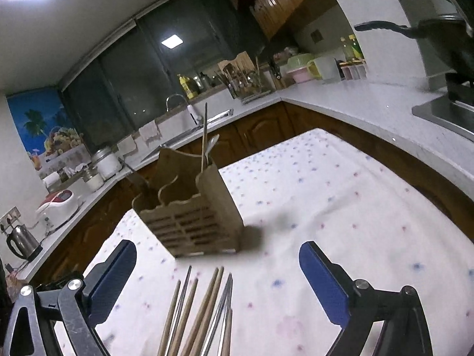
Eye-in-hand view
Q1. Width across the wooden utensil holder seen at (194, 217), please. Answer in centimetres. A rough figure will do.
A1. Probably around 19 centimetres.

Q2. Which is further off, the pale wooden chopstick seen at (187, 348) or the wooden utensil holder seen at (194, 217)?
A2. The wooden utensil holder, it's more distant.

